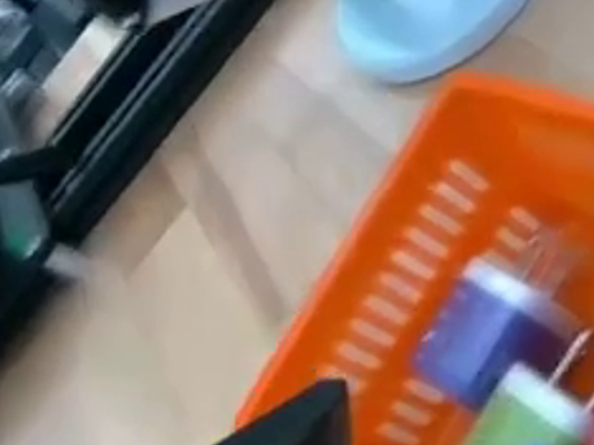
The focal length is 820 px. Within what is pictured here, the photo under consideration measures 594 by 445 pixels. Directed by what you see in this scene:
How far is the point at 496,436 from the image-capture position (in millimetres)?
182

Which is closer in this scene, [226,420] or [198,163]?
[226,420]

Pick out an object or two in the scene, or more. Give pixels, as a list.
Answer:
- green block (511, 441)

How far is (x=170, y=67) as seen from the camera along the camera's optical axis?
1.441ft

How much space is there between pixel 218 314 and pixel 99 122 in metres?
0.178

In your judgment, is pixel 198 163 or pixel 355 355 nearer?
pixel 355 355

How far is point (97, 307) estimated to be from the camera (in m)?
0.416

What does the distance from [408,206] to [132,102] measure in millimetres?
268

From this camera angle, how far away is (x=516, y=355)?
0.197 meters

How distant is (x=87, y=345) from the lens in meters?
0.406

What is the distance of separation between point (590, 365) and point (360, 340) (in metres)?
0.061

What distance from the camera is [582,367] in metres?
0.205

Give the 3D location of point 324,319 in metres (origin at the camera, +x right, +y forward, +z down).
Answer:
(0.008, 0.213, 0.025)

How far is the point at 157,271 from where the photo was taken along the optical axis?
392mm

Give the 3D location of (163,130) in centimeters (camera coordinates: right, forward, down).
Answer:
(-6.5, 44.5, -4.6)

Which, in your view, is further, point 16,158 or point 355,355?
point 16,158

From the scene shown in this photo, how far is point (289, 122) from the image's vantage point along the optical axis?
14.64 inches

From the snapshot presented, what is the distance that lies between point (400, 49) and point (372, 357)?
0.148 m
